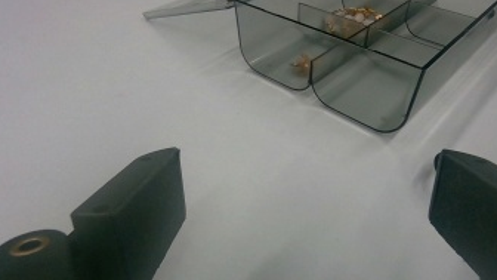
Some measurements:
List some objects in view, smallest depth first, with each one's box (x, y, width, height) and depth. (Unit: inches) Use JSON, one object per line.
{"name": "small gold metal piece", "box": [9, 236, 41, 22], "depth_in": 2.8}
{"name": "small gold metal piece", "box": [291, 53, 20, 23], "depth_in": 7.3}

